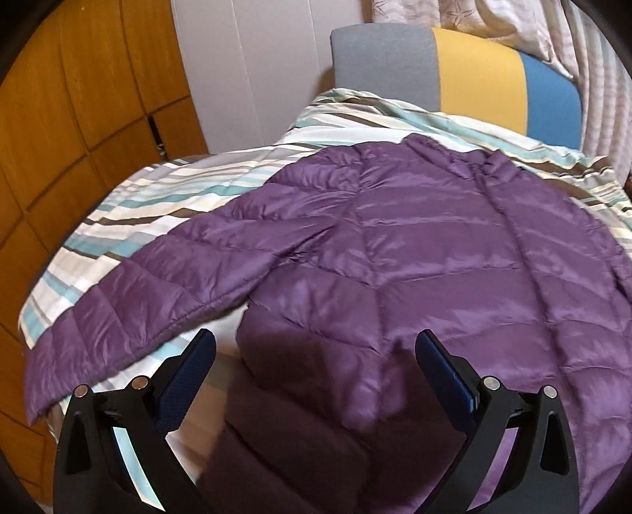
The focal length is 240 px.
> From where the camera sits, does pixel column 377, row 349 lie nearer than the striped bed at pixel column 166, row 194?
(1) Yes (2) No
(1) Yes
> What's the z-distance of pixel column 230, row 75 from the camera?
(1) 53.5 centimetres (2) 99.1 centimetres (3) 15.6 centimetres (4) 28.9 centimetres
(2) 99.1 centimetres
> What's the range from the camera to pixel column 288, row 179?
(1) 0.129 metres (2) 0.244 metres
(2) 0.244 metres
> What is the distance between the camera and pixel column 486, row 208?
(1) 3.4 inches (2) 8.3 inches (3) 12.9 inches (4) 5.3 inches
(2) 8.3 inches
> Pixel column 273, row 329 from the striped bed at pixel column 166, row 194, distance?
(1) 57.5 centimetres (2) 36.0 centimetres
(2) 36.0 centimetres
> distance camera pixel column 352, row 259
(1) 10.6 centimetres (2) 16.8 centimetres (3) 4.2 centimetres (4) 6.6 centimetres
(2) 16.8 centimetres
